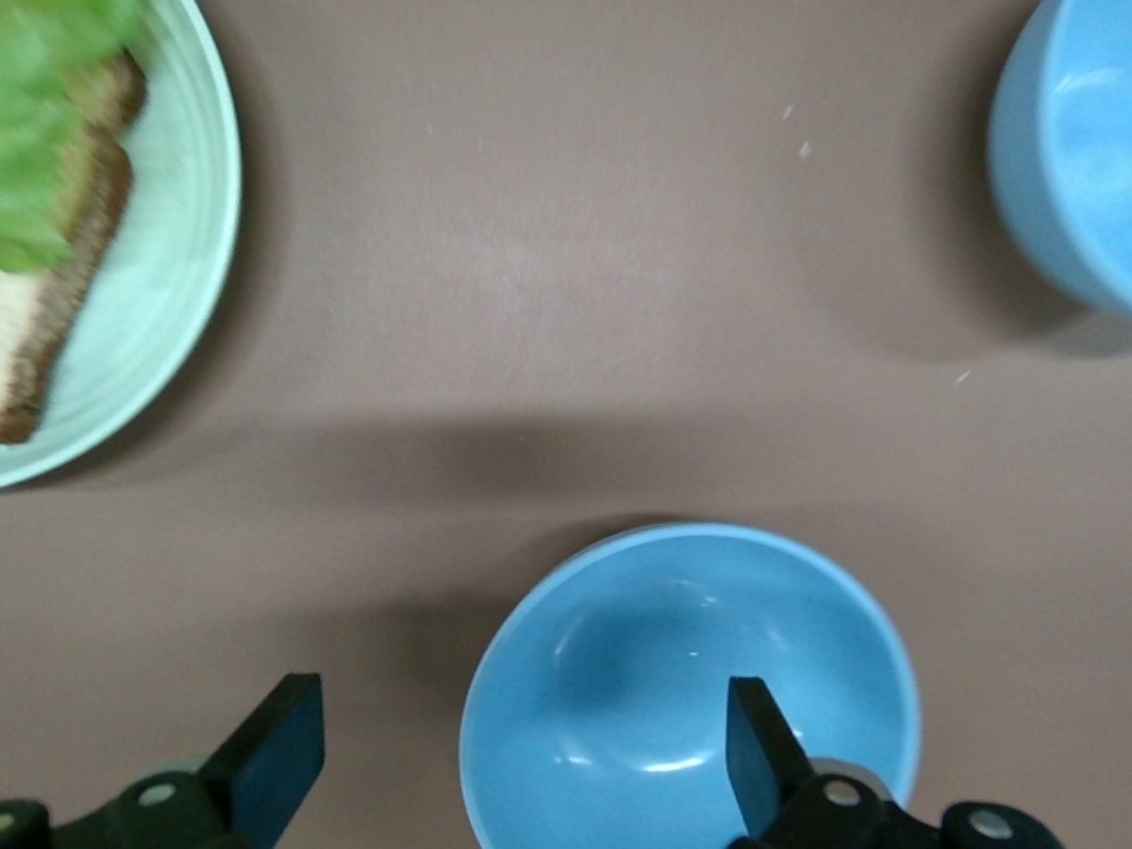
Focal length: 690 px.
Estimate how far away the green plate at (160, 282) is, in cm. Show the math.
Physical size ≈ 12.6 cm
Opposite edges: (84, 451), (216, 49)
Size in pixels = √((216 - 84)² + (451 - 49)²) = 423 px
Distance from the camera = focal length × physical size / size in pixels = 690 × 12.6 / 423 = 20.6 cm
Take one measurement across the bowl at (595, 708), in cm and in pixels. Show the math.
Physical size ≈ 12.9 cm
Opposite edges: (471, 686), (915, 686)
Size in pixels = 915 - 471 = 444 px
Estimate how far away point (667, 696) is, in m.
0.240
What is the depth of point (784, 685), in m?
0.230
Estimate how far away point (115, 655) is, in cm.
23.7
